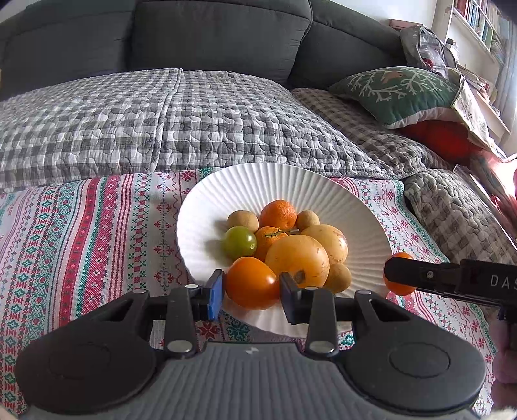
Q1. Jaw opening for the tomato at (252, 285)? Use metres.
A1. About 0.034m.

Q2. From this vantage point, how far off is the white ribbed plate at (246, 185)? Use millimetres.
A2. About 270mm.

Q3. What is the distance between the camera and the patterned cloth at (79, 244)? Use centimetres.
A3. About 19.9cm.

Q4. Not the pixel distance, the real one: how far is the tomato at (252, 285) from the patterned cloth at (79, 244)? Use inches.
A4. About 7.3in.

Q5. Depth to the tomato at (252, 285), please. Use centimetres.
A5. About 13.4cm.

